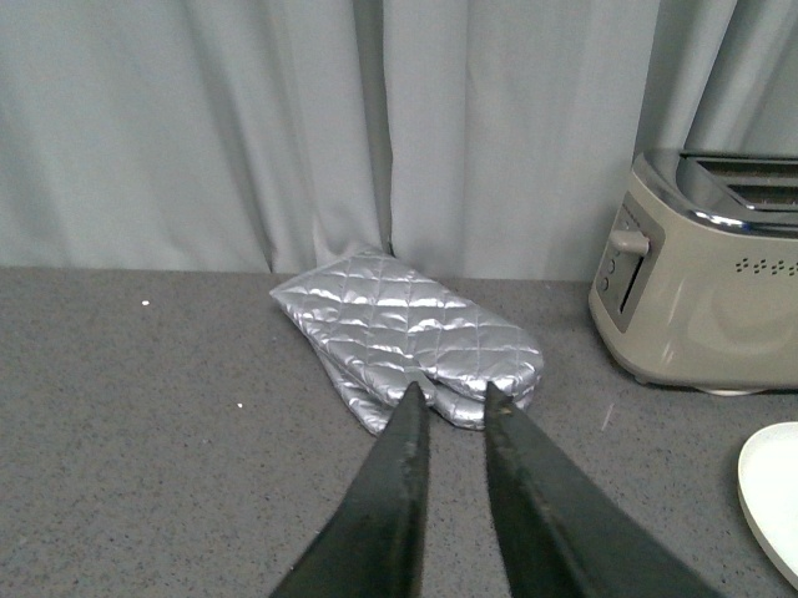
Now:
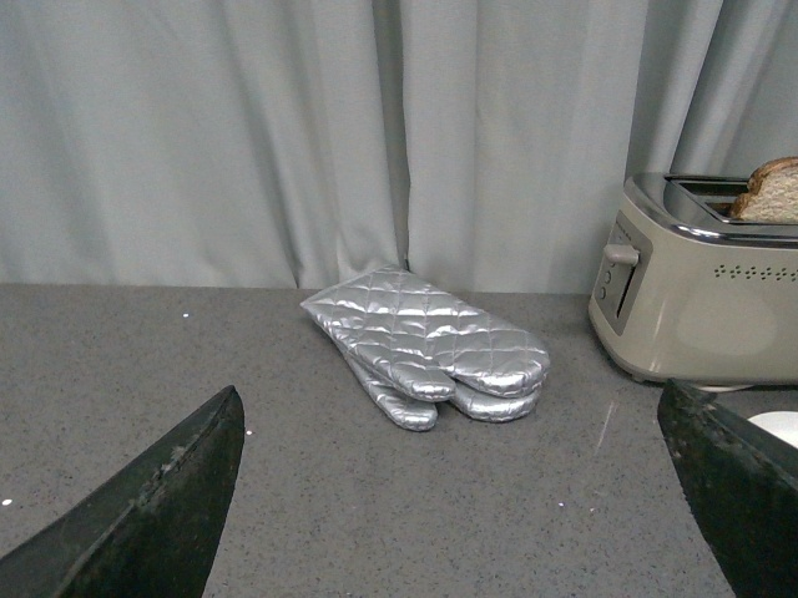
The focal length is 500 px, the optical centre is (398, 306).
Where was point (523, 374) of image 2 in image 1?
[513, 378]
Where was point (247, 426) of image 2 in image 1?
[204, 434]
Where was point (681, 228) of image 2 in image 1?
[698, 215]
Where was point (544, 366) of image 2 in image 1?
[537, 369]
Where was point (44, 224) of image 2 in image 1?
out of view
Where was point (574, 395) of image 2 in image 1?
[570, 398]
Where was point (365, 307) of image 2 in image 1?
[342, 296]
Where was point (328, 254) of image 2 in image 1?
[304, 236]
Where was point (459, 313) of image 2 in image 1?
[445, 304]
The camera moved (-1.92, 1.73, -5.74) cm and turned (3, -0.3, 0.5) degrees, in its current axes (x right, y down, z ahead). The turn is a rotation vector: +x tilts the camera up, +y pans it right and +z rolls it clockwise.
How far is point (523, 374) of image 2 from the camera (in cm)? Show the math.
In image 1: (513, 378)
Lens distortion: small
Corrected for the turn = (513, 378) rotated by (-3, 0.3, -0.5) degrees = (518, 404)
Disparity in y = 404 - 374 = 30 px
Pixels from centre = 404 - 306 = 98 px
Depth = (focal length · move down - pixels from centre · move ahead) / disparity = (500 · 1.73 - 98 · (-5.74)) / 30 = (865 - (-562.52)) / 30 = 1427.52 / 30 = 47.6 cm
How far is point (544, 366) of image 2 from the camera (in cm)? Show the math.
In image 1: (537, 369)
Lens distortion: small
Corrected for the turn = (537, 369) rotated by (-3, 0.3, -0.5) degrees = (542, 395)
Disparity in y = 395 - 366 = 29 px
Pixels from centre = 395 - 306 = 89 px
Depth = (focal length · move down - pixels from centre · move ahead) / disparity = (500 · 1.73 - 89 · (-5.74)) / 29 = (865 - (-510.86)) / 29 = 1375.86 / 29 = 47.4 cm
